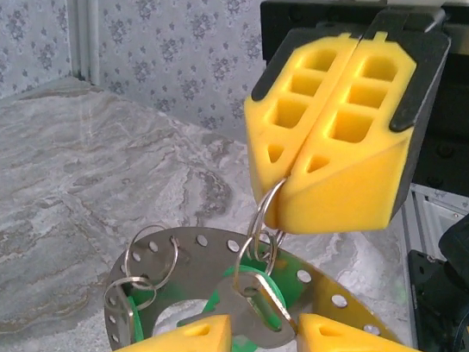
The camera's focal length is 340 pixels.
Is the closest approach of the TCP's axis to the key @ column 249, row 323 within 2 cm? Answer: Yes.
